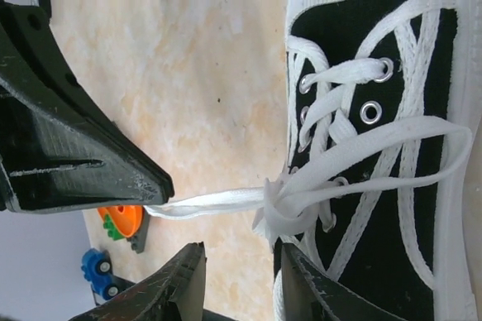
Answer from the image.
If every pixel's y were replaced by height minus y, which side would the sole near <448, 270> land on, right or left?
right
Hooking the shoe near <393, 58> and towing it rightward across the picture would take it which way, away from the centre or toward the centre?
away from the centre
